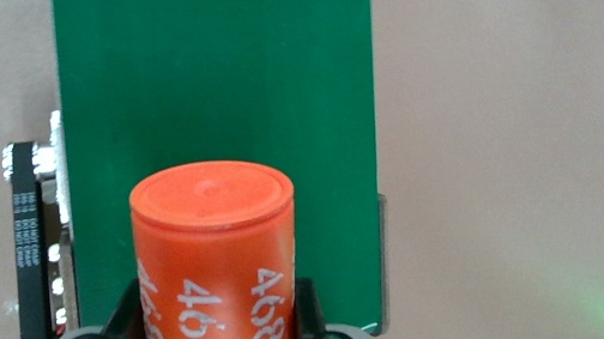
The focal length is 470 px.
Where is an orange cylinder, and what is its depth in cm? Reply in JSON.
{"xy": [212, 223], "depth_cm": 11.7}
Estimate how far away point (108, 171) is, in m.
0.199
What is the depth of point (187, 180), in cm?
14.6
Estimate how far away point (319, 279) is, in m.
0.234
